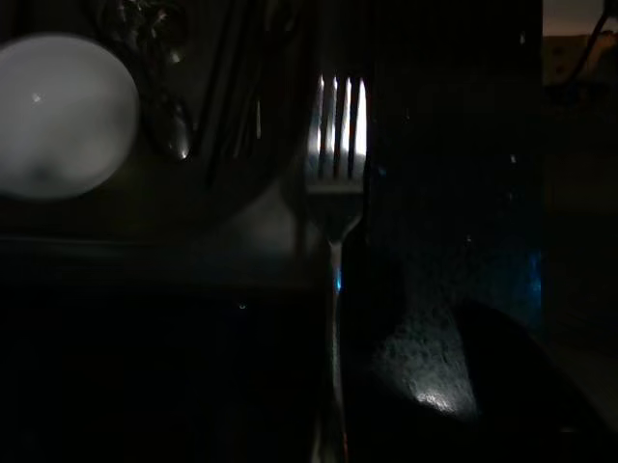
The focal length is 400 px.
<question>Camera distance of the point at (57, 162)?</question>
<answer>0.351 meters</answer>
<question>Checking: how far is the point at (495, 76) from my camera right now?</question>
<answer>0.248 meters</answer>
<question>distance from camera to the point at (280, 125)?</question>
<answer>0.381 meters</answer>
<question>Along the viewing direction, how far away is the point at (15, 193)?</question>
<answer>0.327 meters</answer>
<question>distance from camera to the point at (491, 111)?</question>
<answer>0.244 meters</answer>
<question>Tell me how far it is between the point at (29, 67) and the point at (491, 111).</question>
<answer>0.384 meters</answer>
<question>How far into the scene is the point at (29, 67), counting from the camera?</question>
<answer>0.342 meters</answer>
